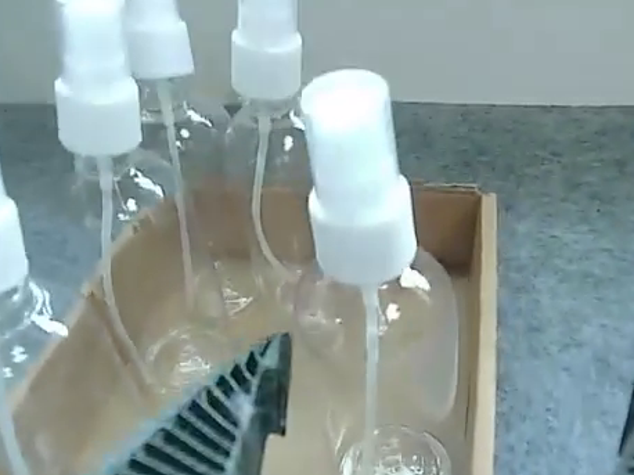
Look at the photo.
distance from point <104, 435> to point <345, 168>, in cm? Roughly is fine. 16
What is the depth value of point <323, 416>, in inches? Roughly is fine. 9
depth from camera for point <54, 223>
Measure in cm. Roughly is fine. 35
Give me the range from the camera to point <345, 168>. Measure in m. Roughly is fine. 0.13
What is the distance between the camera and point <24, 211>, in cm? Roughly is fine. 36
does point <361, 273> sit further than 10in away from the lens No.
